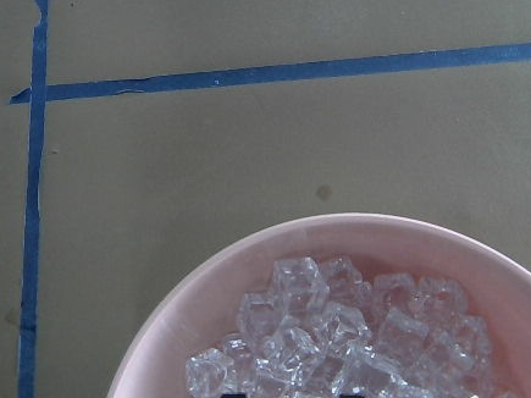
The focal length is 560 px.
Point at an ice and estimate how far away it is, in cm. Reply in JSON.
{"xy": [299, 288], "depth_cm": 26.7}
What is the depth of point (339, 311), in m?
0.27
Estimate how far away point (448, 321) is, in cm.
25.9
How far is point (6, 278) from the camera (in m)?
0.33
